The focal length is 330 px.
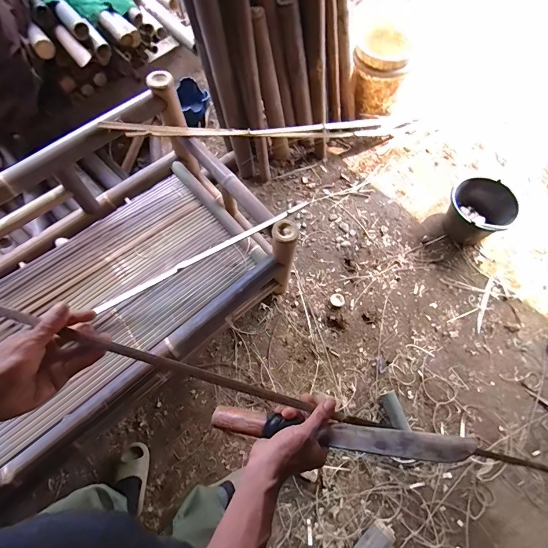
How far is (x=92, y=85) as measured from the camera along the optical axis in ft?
4.878

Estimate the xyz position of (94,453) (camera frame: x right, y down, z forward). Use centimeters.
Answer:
(-67.9, 68.1, 125.2)

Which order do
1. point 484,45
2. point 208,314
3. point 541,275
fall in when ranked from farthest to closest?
point 484,45 > point 541,275 > point 208,314

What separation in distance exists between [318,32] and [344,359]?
1.281 metres

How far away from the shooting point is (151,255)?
1.184 meters

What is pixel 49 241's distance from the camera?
1184mm

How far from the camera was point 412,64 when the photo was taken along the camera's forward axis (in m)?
1.959

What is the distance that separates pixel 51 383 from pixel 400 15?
2.731 m

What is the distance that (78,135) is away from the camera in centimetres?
104.0

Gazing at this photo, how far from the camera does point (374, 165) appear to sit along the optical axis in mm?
1671

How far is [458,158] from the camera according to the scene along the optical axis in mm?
1672

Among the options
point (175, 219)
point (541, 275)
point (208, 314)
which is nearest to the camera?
point (208, 314)

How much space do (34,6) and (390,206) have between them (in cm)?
156.9

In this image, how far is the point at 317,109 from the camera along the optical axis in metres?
1.509

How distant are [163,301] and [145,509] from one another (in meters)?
0.723

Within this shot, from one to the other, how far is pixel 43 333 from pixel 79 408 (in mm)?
754

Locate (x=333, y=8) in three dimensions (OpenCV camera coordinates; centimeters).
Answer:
(22.9, -101.0, 127.1)

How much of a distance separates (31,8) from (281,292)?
135.1 centimetres

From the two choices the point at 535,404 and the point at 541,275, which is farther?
the point at 541,275

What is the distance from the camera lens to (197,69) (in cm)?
185.3

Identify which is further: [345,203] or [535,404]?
[345,203]

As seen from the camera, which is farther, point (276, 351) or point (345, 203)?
point (345, 203)

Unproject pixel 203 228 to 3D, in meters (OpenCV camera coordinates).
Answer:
(-0.257, -0.167, 1.224)
